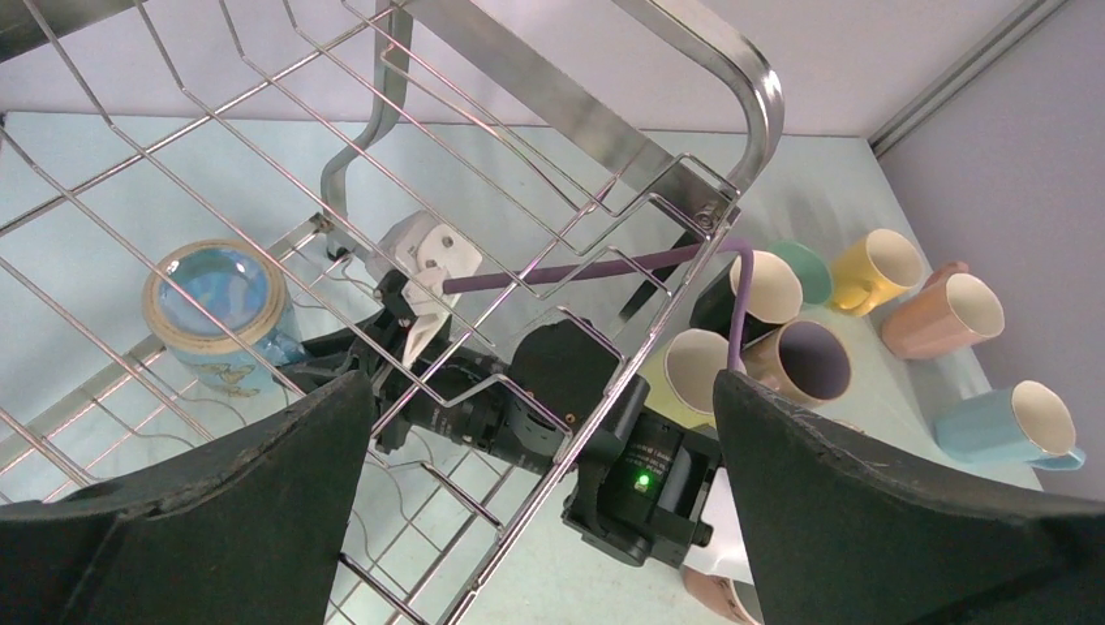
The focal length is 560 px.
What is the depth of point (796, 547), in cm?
9.9
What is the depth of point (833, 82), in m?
0.761
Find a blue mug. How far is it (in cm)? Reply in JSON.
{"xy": [1006, 426], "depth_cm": 59.8}
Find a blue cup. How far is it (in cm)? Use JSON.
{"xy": [224, 274], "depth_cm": 37.0}
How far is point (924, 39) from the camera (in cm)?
71.9
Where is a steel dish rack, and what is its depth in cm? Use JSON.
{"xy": [657, 182], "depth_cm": 24.4}
